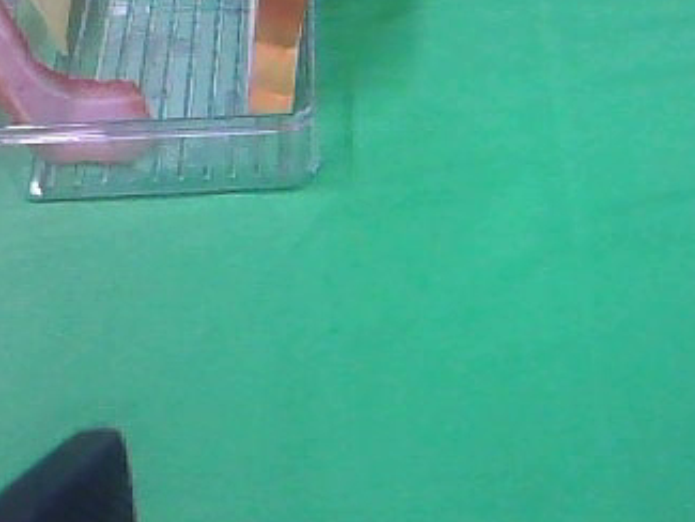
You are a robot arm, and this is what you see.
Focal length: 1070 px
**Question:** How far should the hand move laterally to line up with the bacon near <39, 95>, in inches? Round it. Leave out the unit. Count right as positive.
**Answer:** -6

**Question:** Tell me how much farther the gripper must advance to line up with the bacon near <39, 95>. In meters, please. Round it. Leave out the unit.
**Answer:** 0.34

